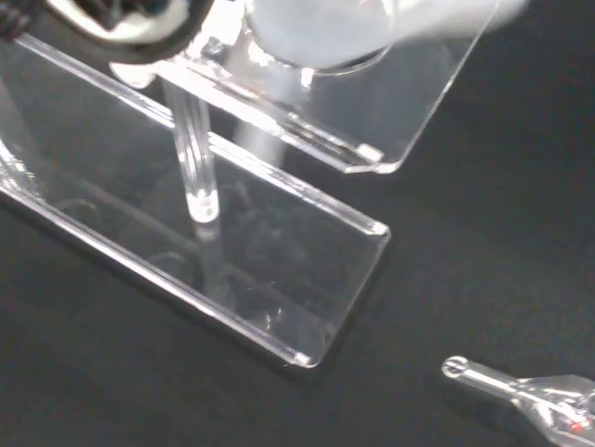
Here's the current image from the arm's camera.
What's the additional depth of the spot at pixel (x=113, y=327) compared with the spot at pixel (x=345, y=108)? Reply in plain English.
I'd say 6.1 inches.

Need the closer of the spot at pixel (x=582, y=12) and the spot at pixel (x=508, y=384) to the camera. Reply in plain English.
It's the spot at pixel (x=508, y=384).

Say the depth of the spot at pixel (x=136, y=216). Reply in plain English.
13.5 inches, roughly.

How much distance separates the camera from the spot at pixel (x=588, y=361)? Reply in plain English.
I'd say 12.7 inches.

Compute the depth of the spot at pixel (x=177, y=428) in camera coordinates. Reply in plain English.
I'd say 11.6 inches.

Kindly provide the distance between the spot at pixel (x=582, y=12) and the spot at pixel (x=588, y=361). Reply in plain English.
Close to 10.5 inches.

